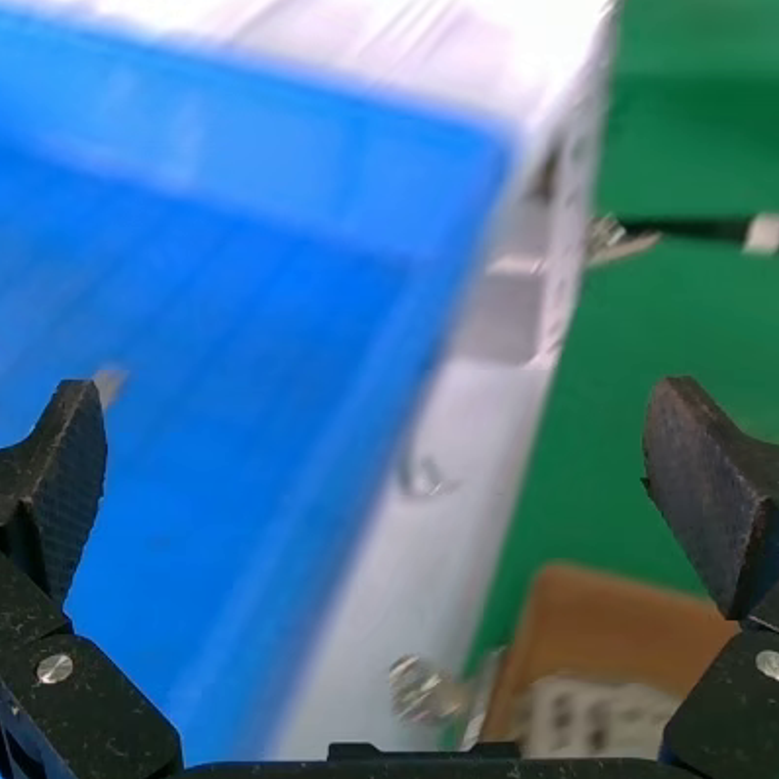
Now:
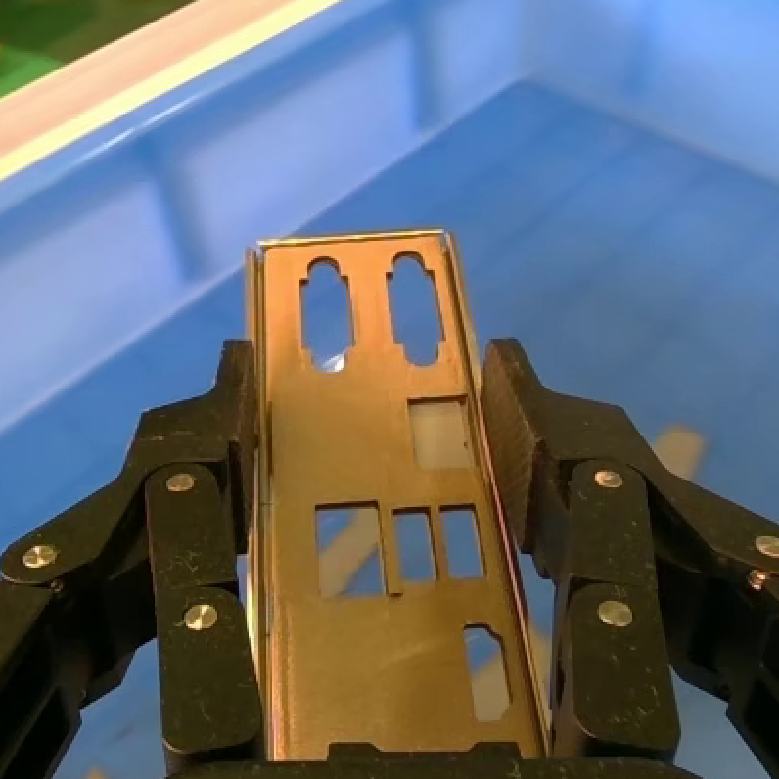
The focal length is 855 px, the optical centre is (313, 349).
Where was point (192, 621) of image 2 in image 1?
on the gripper
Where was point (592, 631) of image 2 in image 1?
on the gripper
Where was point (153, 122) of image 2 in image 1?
out of view
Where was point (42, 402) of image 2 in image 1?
out of view
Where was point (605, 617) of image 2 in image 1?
on the gripper
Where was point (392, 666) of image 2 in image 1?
out of view
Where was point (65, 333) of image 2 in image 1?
out of view
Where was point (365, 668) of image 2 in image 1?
out of view
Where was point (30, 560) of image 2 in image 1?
on the gripper
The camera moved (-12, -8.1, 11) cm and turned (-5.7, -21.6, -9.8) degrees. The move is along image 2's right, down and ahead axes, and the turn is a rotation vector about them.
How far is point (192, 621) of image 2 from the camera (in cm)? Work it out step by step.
In image 1: it moves with the camera, so can't triangulate
Depth by eye ≈ 9.3 cm
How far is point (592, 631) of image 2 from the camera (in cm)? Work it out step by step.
In image 1: it moves with the camera, so can't triangulate
Depth by eye ≈ 9.1 cm
